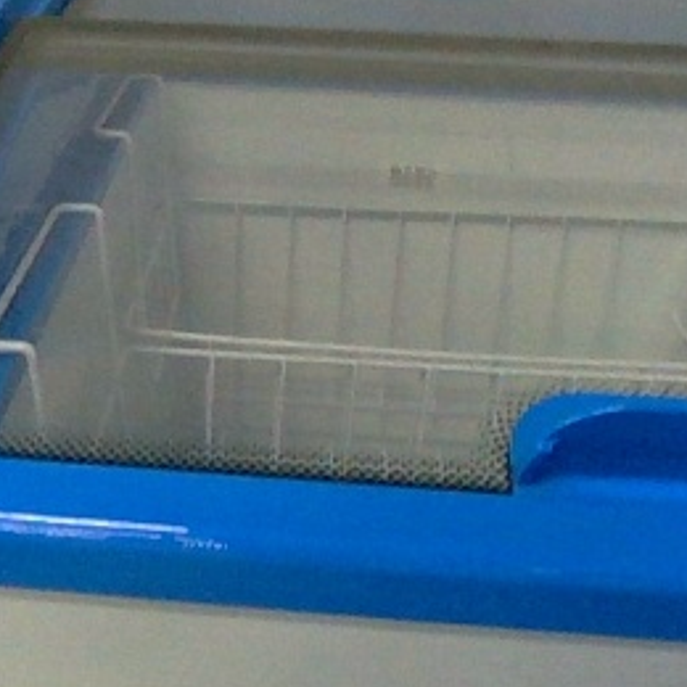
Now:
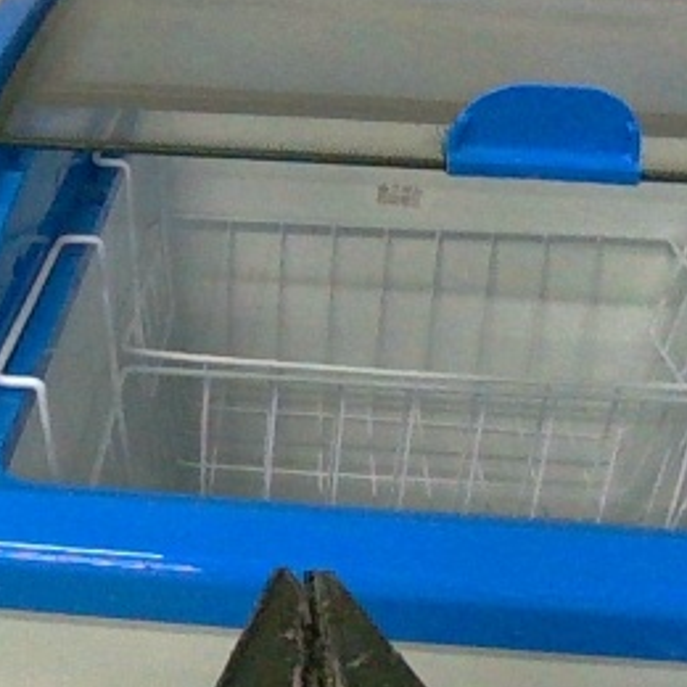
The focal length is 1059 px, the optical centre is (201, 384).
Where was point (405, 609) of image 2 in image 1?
[422, 582]
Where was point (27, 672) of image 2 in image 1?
[13, 656]
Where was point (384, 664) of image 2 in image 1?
on the gripper
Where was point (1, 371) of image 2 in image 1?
out of view
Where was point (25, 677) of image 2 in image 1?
[10, 662]
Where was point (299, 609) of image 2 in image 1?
on the gripper
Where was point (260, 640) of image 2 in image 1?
on the gripper
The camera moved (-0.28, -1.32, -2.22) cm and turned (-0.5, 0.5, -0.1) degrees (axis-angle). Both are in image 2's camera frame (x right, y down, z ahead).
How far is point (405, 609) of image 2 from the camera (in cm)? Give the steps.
Match in image 1: (422, 582)
Lens distortion: small
With the camera's turn undone = (422, 582) rotated by (0.5, -0.5, 0.1) degrees = (412, 572)
Disparity in y = 572 − 609 = -37 px
Pixels from centre = 572 − 384 = 188 px
Depth = (focal length × move down − pixels from centre × move ahead) ÷ disparity = (1059 × (-1.32) − 188 × (-2.22)) ÷ (-37) = (-1397.88 − (-417.36)) ÷ (-37) = -980.52 ÷ (-37) = 26.5 cm
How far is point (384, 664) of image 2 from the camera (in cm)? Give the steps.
Match in image 1: it moves with the camera, so can't triangulate
Depth ≈ 8.3 cm
